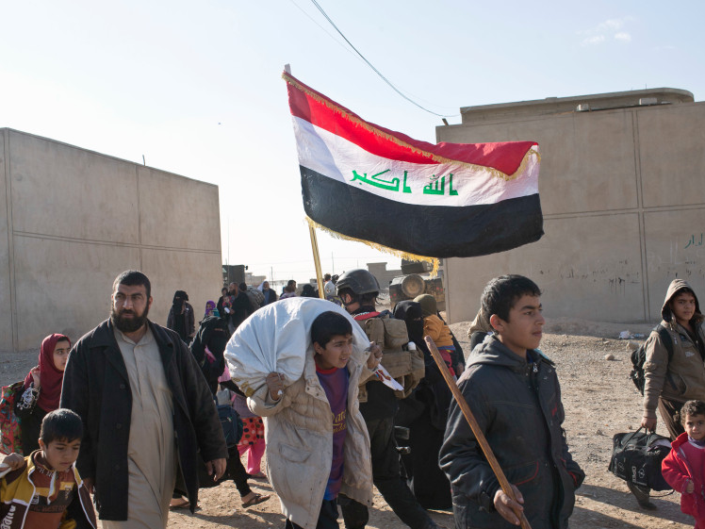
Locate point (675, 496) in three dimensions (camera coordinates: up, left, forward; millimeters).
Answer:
(-1894, -2637, 5539)

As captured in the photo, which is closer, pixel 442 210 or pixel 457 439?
pixel 457 439

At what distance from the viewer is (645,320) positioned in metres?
17.0

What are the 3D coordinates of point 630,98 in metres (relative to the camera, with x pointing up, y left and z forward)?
(5.33, -8.93, 22.09)

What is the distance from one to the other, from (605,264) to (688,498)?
14031 mm

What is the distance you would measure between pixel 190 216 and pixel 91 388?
23354mm

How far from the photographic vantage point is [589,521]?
5.04 m

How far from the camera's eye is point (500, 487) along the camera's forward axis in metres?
2.45

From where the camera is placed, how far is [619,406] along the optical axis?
30.2 feet

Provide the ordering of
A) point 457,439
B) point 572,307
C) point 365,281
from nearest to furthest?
point 457,439 → point 365,281 → point 572,307

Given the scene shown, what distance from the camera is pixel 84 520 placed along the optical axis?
3.39 m

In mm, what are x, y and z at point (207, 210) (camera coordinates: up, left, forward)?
(2154, 5809, 27498)

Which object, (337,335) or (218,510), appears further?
(218,510)

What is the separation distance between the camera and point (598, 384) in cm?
1095

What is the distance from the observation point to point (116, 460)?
10.9 ft

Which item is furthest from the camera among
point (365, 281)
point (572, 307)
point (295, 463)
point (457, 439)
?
point (572, 307)

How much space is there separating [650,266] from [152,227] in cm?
1592

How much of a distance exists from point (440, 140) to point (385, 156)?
12.2m

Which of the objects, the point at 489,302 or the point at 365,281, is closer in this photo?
the point at 489,302

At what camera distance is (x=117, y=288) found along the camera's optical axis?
140 inches

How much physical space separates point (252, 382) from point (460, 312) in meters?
15.2

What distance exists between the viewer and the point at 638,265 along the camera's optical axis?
1720cm

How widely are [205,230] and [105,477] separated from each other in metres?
24.5
